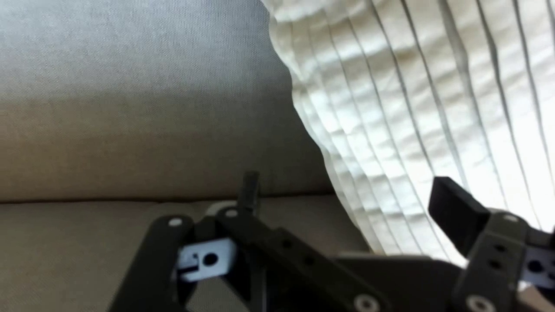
What is the depth value of the spot at pixel column 138, row 282?
0.082 metres

Which of the spot at pixel column 213, row 255 or the spot at pixel column 417, row 284 is the shorter distance from the camera?
The spot at pixel column 417, row 284

Work out whether the spot at pixel column 338, row 258 or the spot at pixel column 363, row 132 is the more distant one.
The spot at pixel column 363, row 132

What's the camera's distance to the spot at pixel column 124, row 126?
0.335 metres

I want to know how far the spot at pixel column 145, row 225 is from the camera.
0.341 metres

how far away is the spot at pixel column 124, row 126 from the spot at pixel column 138, row 282
0.291 metres

